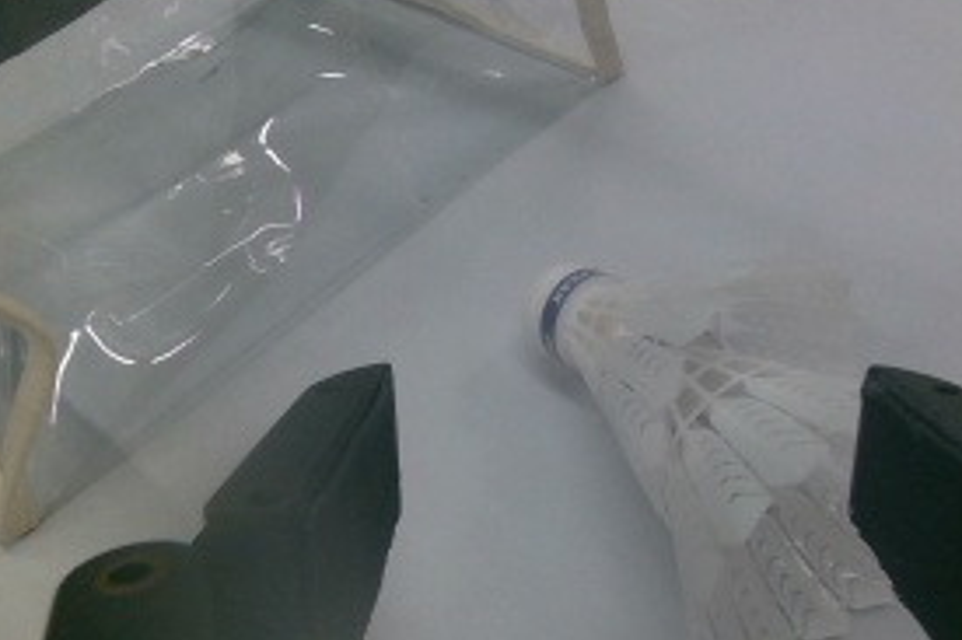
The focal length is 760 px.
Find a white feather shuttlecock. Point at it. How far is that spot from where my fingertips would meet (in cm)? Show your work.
Where the fingertips would meet: pixel (618, 409), depth ≈ 11.2 cm
White feather shuttlecock: pixel (694, 435), depth ≈ 13.8 cm
Forward = object depth − fingertip depth = 13.8 − 11.2 = 2.6 cm
Right of the fingertips ≈ 1.6 cm
Down from the fingertips ≈ 0.6 cm
Straight-line distance = √(forward² + right² + down²) = √(2.6² + 1.6² + 0.6²) = 3.1 cm
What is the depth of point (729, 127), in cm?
25.4
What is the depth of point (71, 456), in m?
0.223
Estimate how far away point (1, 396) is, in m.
0.239
